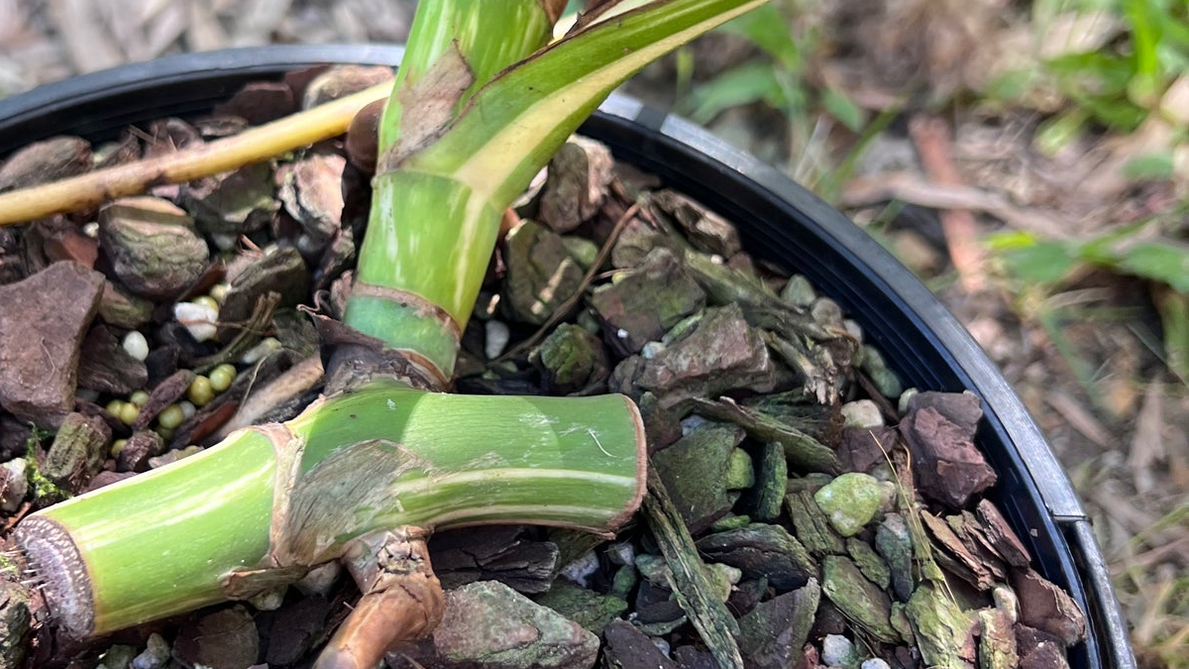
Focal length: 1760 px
Report the longest visible dimension of the green stem at pixel (330, 497). -> 3 inches
Give the depth of the green stem at pixel (330, 497) relative to the camera. -> 10 inches
Does a 2 inches opening suffice to grasp the green stem at pixel (330, 497) across its width? -> Yes
